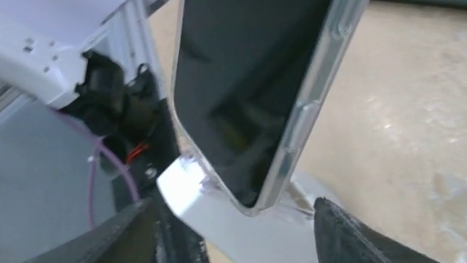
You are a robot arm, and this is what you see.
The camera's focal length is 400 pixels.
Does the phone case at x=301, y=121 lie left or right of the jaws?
right
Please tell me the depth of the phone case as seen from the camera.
119 mm
